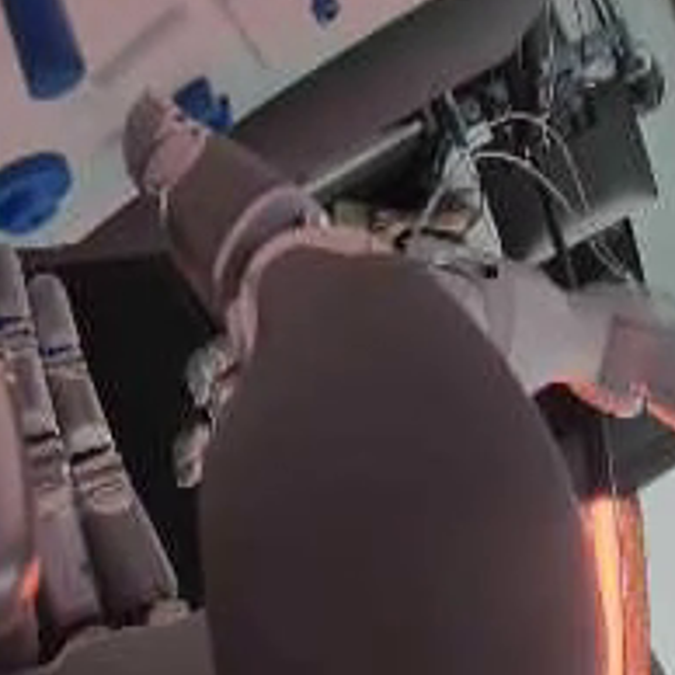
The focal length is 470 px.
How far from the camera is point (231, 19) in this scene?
0.682 ft

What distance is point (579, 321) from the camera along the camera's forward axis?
0.471 metres

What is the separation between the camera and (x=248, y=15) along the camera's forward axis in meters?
0.210

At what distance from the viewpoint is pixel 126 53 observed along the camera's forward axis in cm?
18.5

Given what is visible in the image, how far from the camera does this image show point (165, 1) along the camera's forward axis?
0.168 meters

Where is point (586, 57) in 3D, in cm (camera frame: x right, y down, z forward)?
(85.2, -70.7, 138.1)

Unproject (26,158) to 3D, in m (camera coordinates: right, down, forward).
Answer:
(-0.161, -0.080, 0.203)

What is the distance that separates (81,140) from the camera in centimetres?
22.9

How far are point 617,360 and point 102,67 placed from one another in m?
0.524

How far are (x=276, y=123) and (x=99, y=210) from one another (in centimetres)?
17.3

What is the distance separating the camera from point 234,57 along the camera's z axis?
24.6 cm

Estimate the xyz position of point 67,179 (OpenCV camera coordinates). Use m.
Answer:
(-0.155, -0.078, 0.237)

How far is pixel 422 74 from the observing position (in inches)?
20.92

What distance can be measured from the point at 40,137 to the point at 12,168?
22 mm

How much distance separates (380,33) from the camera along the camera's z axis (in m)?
0.344
